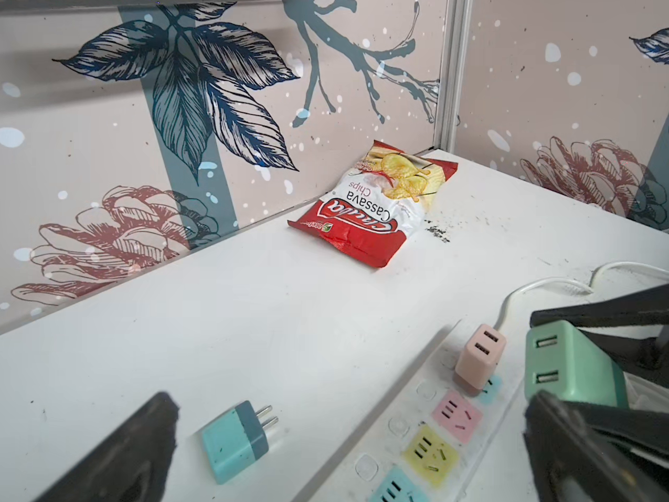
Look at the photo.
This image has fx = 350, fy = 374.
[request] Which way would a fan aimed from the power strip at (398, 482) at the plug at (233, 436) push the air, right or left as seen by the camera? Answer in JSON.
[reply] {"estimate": "left"}
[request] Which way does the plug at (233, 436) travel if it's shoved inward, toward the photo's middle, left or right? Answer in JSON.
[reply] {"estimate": "right"}
